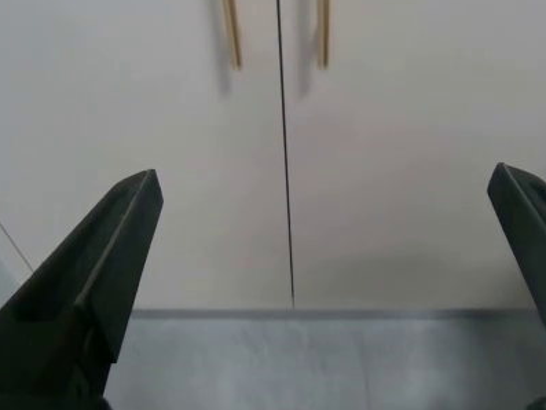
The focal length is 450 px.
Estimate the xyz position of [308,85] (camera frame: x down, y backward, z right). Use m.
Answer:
(-0.106, -0.402, 0.033)

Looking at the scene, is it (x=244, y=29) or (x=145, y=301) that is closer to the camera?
(x=244, y=29)

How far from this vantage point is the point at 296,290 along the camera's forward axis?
2.007 ft

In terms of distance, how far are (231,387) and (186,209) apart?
32.6cm

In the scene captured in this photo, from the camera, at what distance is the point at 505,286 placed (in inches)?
23.75

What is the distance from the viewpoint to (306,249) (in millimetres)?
553

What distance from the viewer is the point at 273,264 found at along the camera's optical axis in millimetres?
576

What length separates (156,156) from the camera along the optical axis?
465 millimetres

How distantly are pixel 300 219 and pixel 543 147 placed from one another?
0.265m

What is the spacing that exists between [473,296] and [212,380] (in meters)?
0.408

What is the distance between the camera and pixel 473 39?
0.367 meters

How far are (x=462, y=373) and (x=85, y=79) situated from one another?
2.128ft

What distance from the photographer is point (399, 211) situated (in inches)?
19.90

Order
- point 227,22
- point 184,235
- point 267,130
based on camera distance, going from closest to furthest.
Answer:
point 227,22 → point 267,130 → point 184,235

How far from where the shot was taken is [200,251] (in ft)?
1.847

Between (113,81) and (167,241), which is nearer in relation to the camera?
(113,81)

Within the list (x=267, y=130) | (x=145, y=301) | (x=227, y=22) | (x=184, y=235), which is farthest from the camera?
(x=145, y=301)

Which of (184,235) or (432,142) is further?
(184,235)

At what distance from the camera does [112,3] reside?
0.363 meters

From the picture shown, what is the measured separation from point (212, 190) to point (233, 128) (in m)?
0.084

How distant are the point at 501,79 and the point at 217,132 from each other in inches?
10.42

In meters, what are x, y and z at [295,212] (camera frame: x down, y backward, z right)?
(0.008, -0.510, 0.026)

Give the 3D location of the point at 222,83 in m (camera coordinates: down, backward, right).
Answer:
(-0.109, -0.404, -0.045)
